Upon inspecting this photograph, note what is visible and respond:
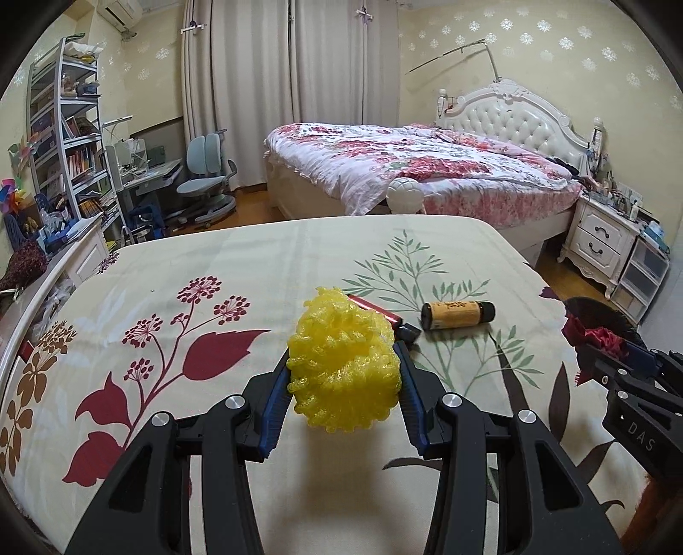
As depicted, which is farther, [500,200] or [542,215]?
[542,215]

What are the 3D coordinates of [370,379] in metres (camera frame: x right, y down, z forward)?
(0.010, 0.033, 0.089)

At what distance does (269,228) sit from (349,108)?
9.602 ft

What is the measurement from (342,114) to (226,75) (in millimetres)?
1400

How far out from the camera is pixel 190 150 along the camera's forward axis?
190.1cm

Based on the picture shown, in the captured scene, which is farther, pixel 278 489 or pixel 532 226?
pixel 532 226

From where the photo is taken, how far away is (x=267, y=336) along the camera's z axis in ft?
0.73

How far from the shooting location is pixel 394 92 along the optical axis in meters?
2.61

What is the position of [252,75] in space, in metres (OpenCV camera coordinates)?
(-0.925, -2.161, 1.904)

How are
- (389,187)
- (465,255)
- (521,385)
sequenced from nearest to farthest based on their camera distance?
(521,385) < (465,255) < (389,187)

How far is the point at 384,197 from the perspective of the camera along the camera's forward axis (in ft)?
2.15

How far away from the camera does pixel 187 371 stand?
0.19 meters

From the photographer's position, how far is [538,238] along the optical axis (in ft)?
3.81

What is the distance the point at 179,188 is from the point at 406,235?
231.4cm

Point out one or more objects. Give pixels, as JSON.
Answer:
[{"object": "lumpy yellow foam mesh wad", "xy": [342, 363]}]

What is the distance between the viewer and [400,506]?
11.1cm

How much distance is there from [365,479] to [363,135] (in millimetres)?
2105

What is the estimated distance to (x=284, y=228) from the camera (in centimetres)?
40.0
